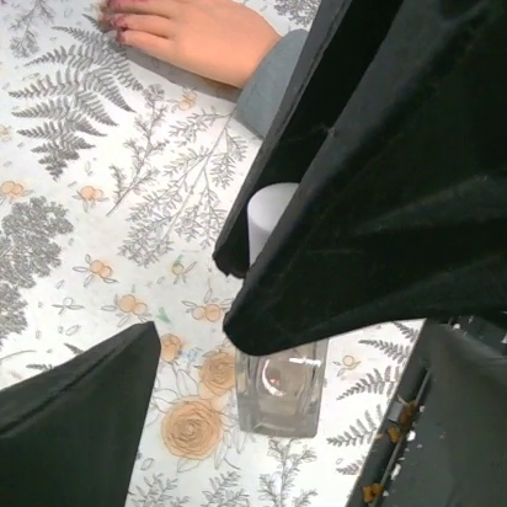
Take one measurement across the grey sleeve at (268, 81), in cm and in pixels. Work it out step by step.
True size ~ 7.9 cm
Edges: (247, 126), (294, 30)
Size in the image = sqrt((294 - 247)**2 + (126 - 30)**2) = 107 px
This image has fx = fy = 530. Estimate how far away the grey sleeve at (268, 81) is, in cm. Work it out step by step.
Depth = focal length * true size / size in the image = 530 * 7.9 / 107 = 39.1 cm
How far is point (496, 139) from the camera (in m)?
0.078
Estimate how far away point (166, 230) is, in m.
0.394
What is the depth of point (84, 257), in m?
0.383
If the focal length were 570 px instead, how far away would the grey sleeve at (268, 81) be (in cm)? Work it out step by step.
Depth = focal length * true size / size in the image = 570 * 7.9 / 107 = 42.1 cm
